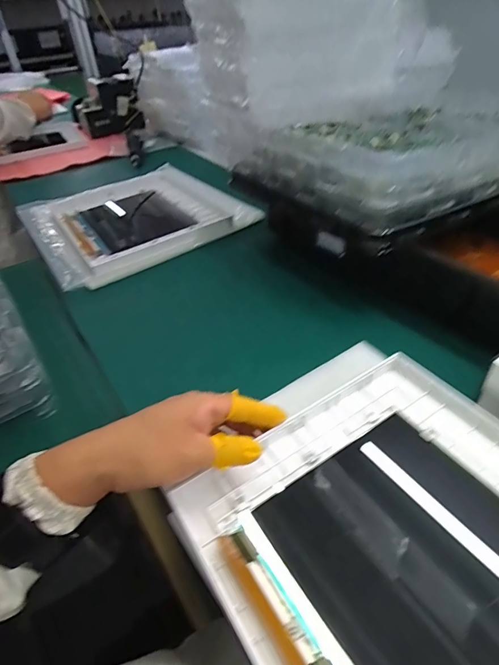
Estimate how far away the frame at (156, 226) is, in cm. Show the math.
Edges: (50, 269), (260, 209)
True size ≈ 42.3 cm
Size in pixels = √((260 − 50)² + (269 − 209)²) = 218 px
Focal length ≈ 400 px
Depth = focal length × true size / size in pixels = 400 × 42.3 / 218 = 77.6 cm
